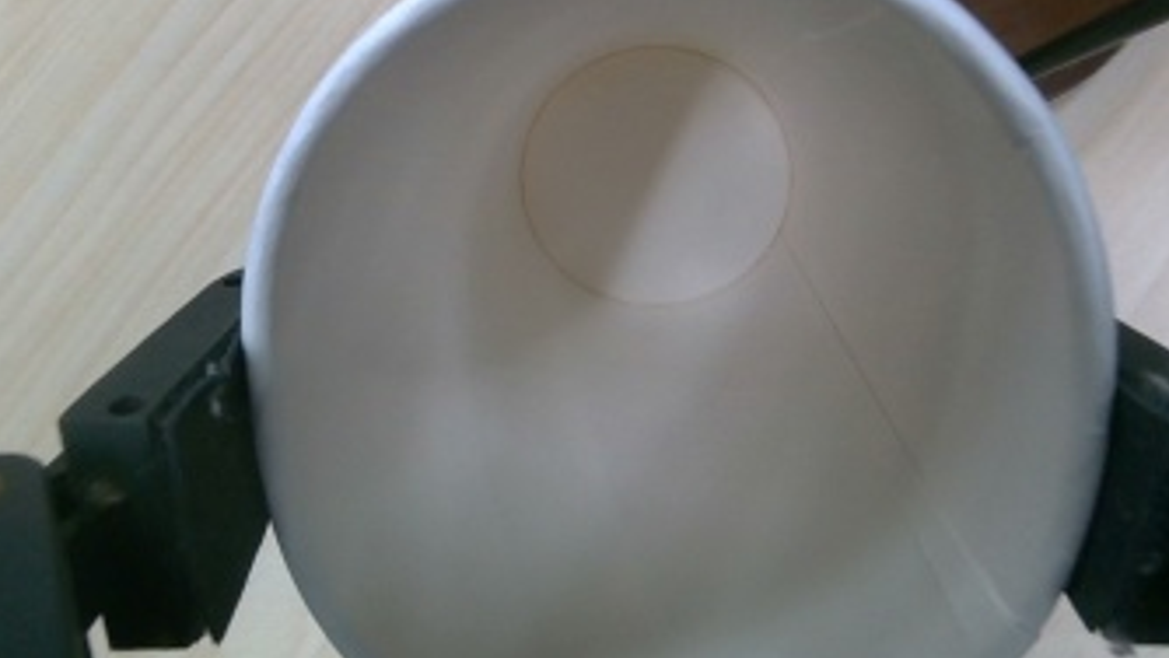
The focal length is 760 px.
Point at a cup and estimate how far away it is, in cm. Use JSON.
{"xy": [663, 351], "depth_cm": 15.0}
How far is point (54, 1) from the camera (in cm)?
22.8
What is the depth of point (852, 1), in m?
0.07
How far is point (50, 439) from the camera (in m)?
0.22
